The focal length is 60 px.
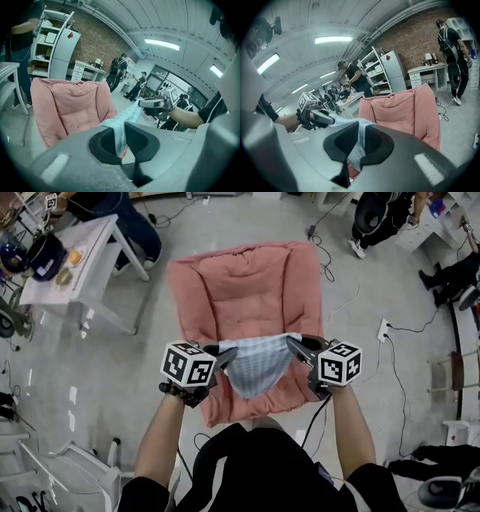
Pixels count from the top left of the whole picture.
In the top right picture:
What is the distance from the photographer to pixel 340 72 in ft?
15.313

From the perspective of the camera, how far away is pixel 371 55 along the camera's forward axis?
212.6 cm

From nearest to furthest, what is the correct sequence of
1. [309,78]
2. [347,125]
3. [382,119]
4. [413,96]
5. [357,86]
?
[347,125], [413,96], [382,119], [357,86], [309,78]

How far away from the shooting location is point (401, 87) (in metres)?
1.698

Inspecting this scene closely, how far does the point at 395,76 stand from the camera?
1688mm

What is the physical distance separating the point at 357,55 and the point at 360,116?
346.5 centimetres

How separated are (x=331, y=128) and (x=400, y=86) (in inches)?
85.85

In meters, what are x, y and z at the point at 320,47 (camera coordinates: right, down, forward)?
(-1.529, -1.728, 1.477)

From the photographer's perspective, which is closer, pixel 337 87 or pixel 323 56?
pixel 337 87

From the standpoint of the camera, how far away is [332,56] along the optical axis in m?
2.427

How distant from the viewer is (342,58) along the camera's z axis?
2.834 meters

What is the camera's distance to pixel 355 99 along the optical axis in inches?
48.10

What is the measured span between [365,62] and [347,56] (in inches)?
44.50

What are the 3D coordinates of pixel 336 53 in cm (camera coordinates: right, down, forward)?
(-129.0, -203.5, 236.7)

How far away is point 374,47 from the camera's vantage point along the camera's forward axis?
2130mm

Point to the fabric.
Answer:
(358, 144)

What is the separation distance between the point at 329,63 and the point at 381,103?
375.4cm

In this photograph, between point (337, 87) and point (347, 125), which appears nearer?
point (347, 125)
